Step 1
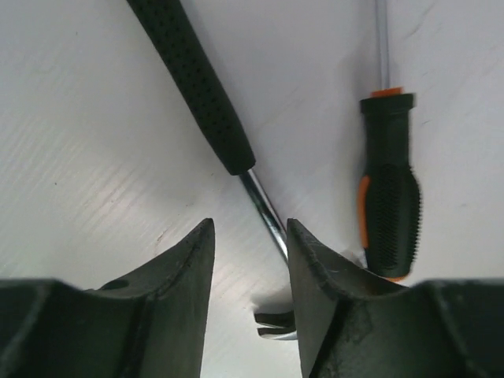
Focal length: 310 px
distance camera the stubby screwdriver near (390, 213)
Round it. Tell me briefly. Close to 15 cm.
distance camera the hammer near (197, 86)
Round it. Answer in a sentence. That's 13 cm.
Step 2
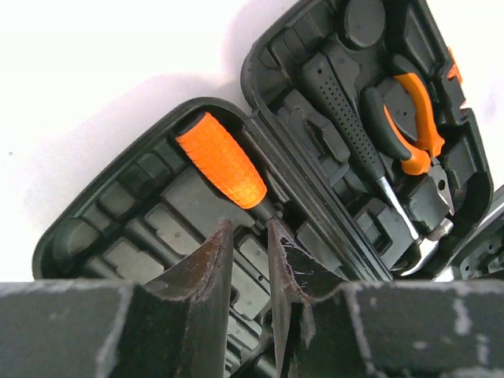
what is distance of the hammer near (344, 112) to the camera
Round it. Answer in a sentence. It's roughly 22 cm from the lens.
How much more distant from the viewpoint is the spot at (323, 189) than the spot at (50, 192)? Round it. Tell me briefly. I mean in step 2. Estimated 4 cm.
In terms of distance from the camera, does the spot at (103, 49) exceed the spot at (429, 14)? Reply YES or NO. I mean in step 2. NO
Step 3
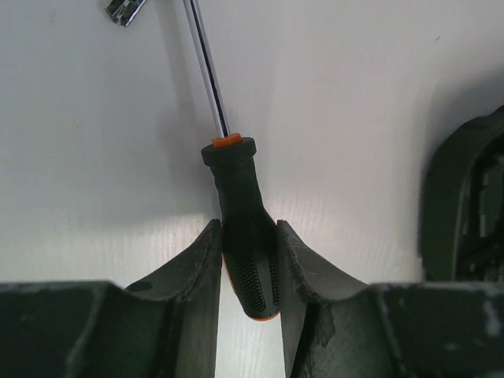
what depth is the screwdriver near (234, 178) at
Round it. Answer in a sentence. It's roughly 14 cm from the lens.
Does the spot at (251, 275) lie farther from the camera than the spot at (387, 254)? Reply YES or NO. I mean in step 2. NO
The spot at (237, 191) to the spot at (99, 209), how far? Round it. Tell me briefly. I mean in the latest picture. 7 cm
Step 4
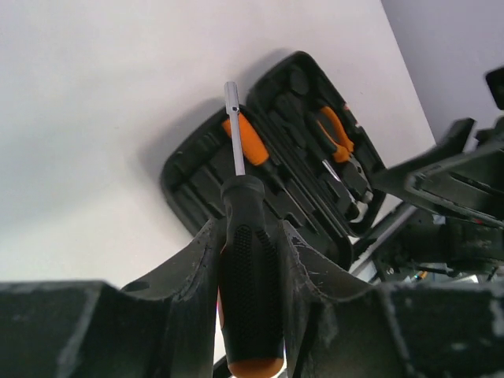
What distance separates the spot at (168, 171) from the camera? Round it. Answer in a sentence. That's 29 cm.
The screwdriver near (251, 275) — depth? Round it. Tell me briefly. Estimated at 12 cm.
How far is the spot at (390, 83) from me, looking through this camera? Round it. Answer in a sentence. The camera is 61 cm from the spot at (390, 83).
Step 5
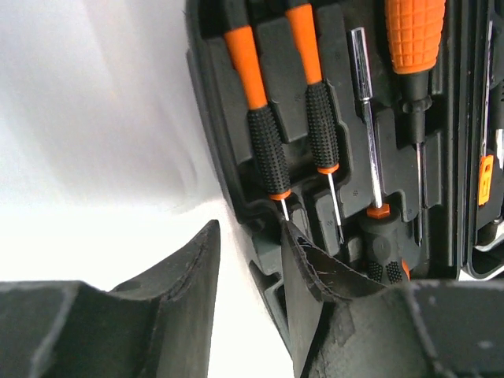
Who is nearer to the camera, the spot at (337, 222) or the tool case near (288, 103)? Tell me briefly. The tool case near (288, 103), it seems.
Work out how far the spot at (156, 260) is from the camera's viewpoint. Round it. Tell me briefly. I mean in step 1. 9 cm.
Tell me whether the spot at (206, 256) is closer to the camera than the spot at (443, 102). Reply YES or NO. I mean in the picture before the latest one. YES
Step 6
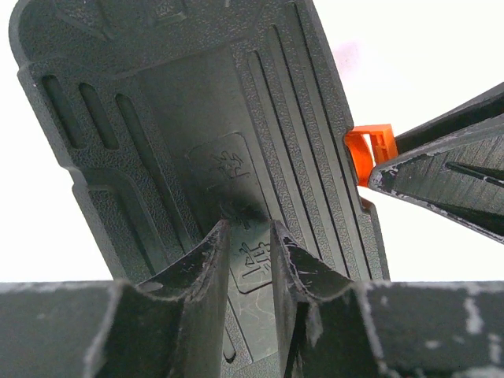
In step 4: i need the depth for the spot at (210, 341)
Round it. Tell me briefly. Depth: 9 cm.
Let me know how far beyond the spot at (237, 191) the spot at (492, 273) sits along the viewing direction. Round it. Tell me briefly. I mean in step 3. Roughly 9 cm.
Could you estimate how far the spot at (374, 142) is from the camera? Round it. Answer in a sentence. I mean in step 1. I'd estimate 15 cm.
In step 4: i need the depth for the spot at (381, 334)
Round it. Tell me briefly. Estimated at 3 cm.
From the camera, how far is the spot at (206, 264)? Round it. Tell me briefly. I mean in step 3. 10 cm from the camera.
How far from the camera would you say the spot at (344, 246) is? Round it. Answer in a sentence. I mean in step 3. The depth is 20 cm.
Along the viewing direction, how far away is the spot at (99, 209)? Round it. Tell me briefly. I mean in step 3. Estimated at 15 cm.
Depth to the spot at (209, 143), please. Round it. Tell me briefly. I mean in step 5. Maybe 14 cm.
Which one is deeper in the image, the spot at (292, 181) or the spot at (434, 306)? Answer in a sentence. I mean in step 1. The spot at (292, 181) is further away.
